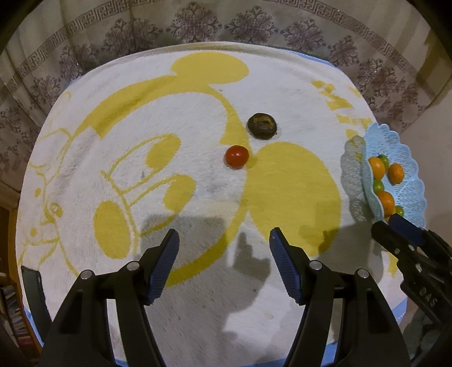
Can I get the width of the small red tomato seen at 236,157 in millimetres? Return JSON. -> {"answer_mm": 26}
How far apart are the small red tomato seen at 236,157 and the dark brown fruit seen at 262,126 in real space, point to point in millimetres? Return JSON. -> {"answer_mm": 60}
